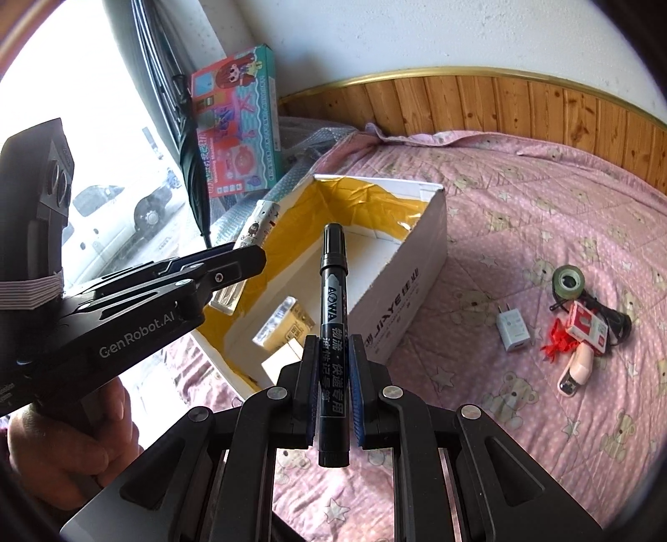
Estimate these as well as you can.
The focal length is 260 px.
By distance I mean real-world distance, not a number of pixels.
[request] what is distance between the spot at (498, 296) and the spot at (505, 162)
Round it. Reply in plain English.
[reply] Taking depth into account, the spot at (498, 296) and the spot at (505, 162) are 38 cm apart.
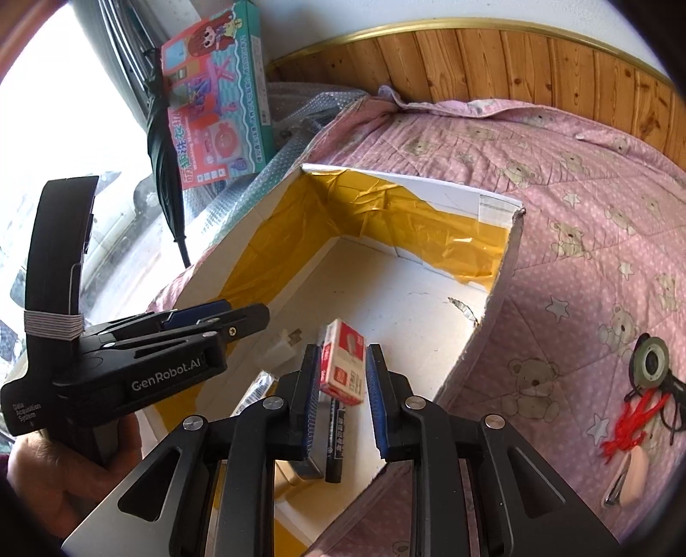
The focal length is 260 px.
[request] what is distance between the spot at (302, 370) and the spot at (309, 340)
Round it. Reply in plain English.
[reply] Taking depth into account, the spot at (302, 370) and the spot at (309, 340) are 18 cm apart.
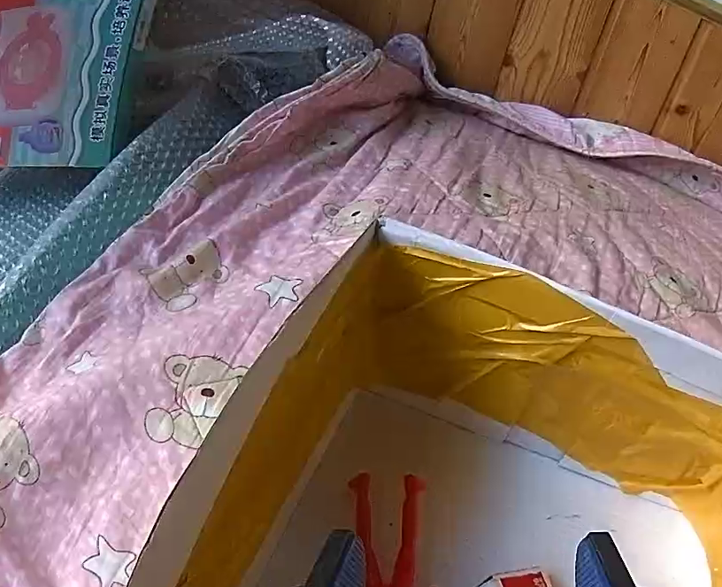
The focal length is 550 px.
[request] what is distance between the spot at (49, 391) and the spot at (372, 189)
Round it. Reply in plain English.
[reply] Taking depth into account, the spot at (49, 391) and the spot at (372, 189) are 28 cm apart.
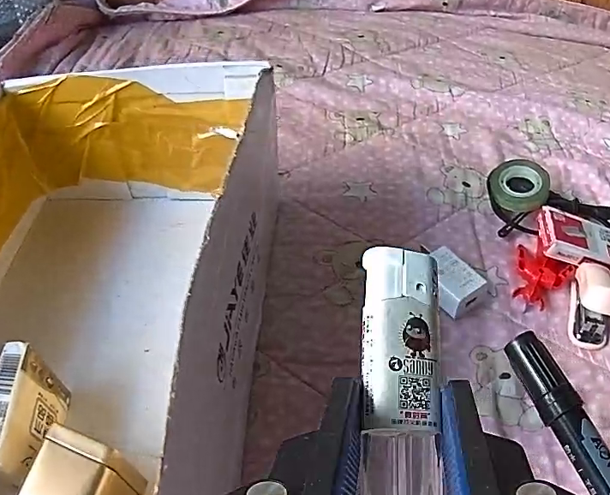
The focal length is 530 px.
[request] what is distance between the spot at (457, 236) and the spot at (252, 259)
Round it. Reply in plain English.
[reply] Taking depth into account, the spot at (457, 236) and the spot at (252, 259) are 17 cm apart.
